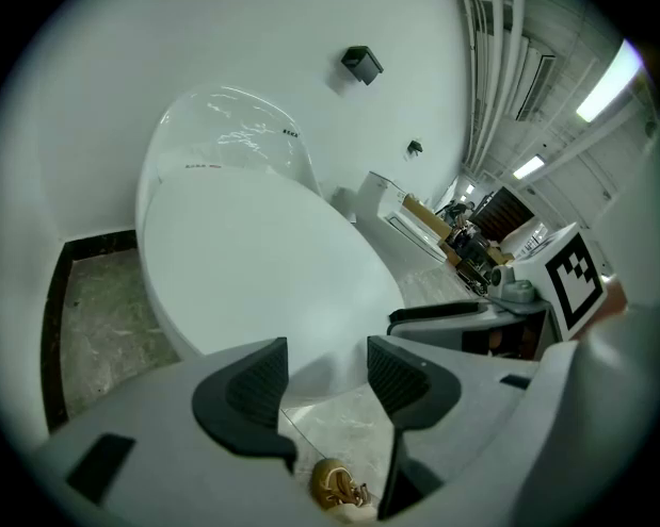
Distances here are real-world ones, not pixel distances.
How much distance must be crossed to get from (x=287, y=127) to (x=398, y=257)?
0.895m

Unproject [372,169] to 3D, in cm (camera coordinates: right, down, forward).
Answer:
(34.8, -76.3, 117.4)

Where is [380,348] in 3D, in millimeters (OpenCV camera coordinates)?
(27, 46, 78)

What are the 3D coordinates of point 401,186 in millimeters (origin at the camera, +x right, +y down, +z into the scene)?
(521, -559, 1048)

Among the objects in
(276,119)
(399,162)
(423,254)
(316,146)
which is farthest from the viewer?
(399,162)

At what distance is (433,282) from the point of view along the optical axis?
6.119 feet

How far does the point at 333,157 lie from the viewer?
847 millimetres

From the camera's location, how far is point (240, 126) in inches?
10.38

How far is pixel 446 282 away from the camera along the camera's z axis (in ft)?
7.111

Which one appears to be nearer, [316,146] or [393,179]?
[316,146]

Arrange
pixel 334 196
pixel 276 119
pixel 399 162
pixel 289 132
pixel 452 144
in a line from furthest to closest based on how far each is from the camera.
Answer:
pixel 452 144, pixel 399 162, pixel 334 196, pixel 289 132, pixel 276 119

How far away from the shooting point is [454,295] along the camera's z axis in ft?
6.403

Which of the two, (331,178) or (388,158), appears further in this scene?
(388,158)

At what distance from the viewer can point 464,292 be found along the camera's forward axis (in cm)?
240.6

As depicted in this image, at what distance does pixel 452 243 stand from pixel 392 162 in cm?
430.4

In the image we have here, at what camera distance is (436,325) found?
9.2 centimetres

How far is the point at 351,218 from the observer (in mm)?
1448

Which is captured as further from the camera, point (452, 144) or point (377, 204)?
point (452, 144)

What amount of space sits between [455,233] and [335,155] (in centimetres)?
496.0

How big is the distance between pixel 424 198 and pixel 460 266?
226.0 cm

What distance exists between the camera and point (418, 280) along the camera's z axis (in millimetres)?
1642

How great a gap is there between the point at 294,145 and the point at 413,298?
1369 mm
